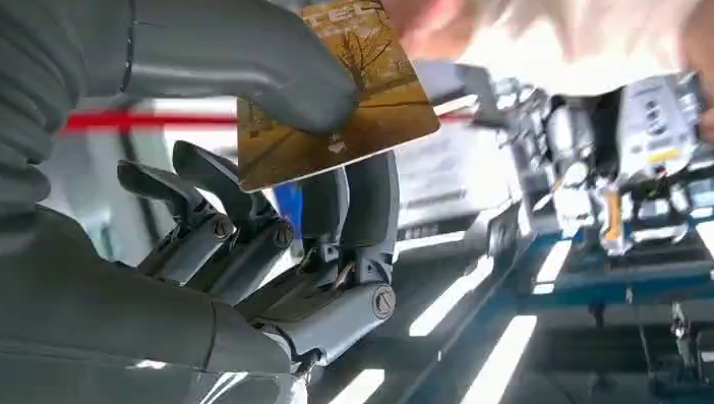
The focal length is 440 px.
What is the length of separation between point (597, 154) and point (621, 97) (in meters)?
0.240

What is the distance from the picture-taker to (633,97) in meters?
1.654

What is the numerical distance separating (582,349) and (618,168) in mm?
2049

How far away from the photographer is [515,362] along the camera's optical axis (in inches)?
122.35

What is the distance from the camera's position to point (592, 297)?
394.3 cm

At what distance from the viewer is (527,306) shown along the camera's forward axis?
4.294 metres

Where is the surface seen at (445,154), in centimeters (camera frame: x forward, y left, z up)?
(552.1, -110.9, 59.5)

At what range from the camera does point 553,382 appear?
10.215 ft

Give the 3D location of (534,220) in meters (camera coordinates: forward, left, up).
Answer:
(5.571, -2.243, -0.234)

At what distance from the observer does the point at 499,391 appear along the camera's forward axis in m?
2.797

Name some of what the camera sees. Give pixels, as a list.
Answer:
- gold card [384, 107]

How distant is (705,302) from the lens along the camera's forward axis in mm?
3357

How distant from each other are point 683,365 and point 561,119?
1.160 metres

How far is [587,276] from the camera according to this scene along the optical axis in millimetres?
4081
